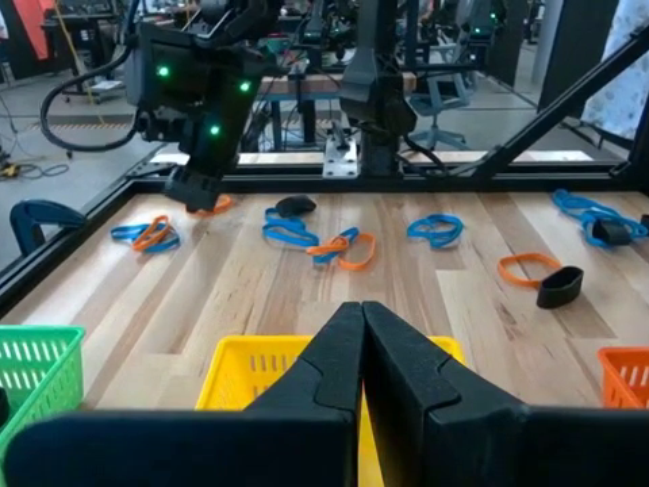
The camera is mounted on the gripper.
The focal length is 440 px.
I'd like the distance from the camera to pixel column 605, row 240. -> 47.5 centimetres
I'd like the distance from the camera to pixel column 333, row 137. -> 76.7 centimetres
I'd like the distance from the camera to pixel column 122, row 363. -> 34.7 centimetres
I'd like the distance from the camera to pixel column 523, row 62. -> 489.0 centimetres
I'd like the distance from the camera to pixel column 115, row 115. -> 448.4 centimetres
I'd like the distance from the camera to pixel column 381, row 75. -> 54.6 centimetres
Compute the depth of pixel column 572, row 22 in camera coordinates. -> 341.2 centimetres
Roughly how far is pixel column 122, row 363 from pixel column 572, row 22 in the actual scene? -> 414.3 centimetres
